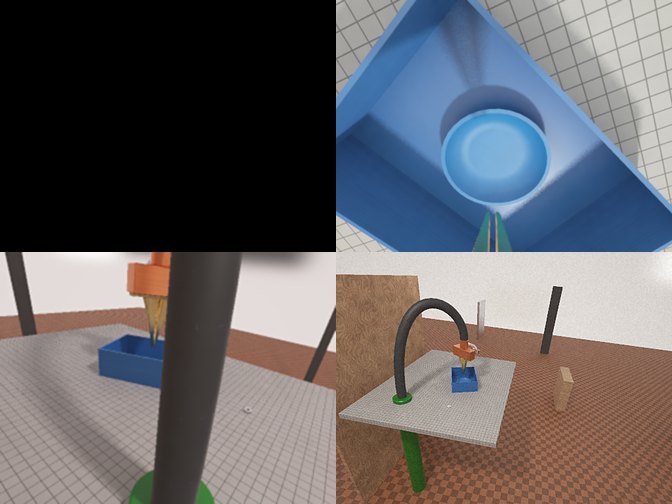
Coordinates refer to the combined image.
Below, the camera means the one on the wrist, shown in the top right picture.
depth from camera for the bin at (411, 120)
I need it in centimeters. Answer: 18.7 cm
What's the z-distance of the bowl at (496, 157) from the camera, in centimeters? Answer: 19.5 cm
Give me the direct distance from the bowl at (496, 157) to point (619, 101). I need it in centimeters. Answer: 10.6 cm
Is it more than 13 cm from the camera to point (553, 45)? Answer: yes
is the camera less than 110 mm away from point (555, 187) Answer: no
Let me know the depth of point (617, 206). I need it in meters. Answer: 0.194 m
